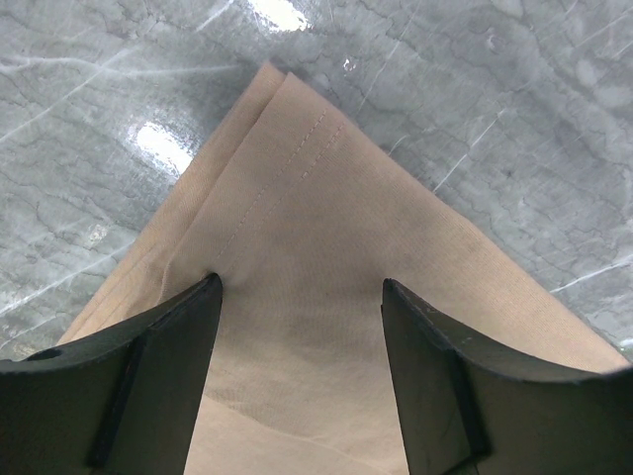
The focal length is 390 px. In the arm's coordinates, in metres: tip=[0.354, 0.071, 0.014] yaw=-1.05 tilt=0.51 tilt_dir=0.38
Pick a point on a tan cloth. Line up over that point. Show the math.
Tan cloth: at (291, 207)
Spot straight below the gripper: (299, 281)
Error right in the image ≈ -0.003 m
Error up in the image ≈ 0.031 m
Image right, in the arm's axes = (cos(yaw), sin(yaw)) = (cos(-1.05), sin(-1.05)) = (0.498, -0.867)
Image up, in the arm's axes = (-sin(yaw), cos(yaw)) = (0.867, 0.498)
Move = error right · image right + error up · image up = -0.003 · (0.498, -0.867) + 0.031 · (0.867, 0.498) = (0.025, 0.018) m
Target = tip + move = (0.354, 0.071) + (0.025, 0.018) = (0.379, 0.089) m
Length of the move = √(0.025² + 0.018²) = 0.031 m
Lined up to begin with (within 0.02 m)? 0.031 ≥ 0.02, so no
